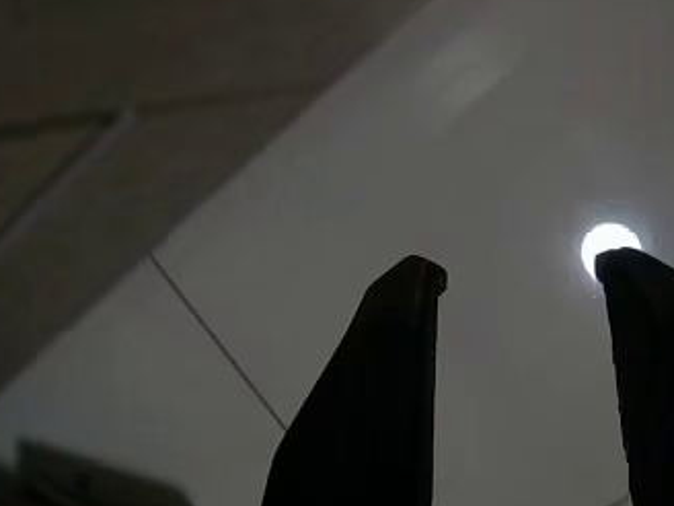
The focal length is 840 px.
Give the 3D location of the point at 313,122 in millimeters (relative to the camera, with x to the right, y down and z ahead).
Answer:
(-19, -109, 696)

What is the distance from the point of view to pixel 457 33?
0.63m

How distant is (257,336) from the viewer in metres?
0.78

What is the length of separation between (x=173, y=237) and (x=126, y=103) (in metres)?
0.41

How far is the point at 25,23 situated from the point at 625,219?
49.0 centimetres

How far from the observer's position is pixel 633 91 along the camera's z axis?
1.967ft

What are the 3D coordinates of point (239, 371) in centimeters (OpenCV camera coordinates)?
(-8.7, 10.7, 79.7)

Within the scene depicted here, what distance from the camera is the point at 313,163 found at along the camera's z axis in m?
0.71

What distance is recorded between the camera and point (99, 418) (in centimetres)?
87.1

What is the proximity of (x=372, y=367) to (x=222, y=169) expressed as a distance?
0.59 metres

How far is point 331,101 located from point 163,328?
0.918 ft

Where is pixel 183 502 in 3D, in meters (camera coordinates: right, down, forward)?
(-0.145, 0.240, 0.860)

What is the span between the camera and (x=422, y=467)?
0.264ft

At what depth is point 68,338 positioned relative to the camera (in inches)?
33.71

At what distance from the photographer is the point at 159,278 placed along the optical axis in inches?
31.52

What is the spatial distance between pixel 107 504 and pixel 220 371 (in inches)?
7.97

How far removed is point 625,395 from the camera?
3.47 inches
